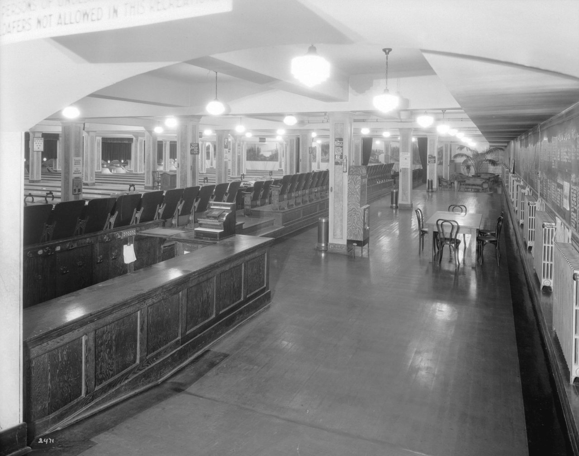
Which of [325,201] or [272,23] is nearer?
[272,23]

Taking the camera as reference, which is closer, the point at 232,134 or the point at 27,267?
the point at 27,267

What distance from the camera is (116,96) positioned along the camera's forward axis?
29.3 feet

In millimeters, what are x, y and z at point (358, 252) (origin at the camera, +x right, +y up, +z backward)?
(1280, -461, -9539)

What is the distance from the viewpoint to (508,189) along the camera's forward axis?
55.6ft

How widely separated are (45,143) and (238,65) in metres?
29.4

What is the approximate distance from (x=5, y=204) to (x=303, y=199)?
1074 cm

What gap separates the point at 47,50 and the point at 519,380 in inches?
166

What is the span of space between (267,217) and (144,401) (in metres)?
7.88

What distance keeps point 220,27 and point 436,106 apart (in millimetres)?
6144

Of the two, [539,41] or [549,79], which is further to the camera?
[549,79]

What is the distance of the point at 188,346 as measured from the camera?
14.9 feet

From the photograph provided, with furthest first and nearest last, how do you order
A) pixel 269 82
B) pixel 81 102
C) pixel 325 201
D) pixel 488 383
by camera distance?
pixel 325 201
pixel 81 102
pixel 269 82
pixel 488 383

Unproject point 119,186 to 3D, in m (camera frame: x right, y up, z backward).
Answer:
(-7.53, 1.84, -22.80)

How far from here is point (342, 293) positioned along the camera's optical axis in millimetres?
6766

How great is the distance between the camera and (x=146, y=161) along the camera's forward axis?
67.4ft

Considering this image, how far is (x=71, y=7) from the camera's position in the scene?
2305mm

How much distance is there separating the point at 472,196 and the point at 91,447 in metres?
19.8

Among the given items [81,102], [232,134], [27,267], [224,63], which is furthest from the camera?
[232,134]

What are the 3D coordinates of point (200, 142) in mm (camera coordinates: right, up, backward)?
(-5347, 5143, -30938)

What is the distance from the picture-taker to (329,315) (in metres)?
5.83

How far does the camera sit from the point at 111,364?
362cm

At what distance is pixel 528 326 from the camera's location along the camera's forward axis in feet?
18.5
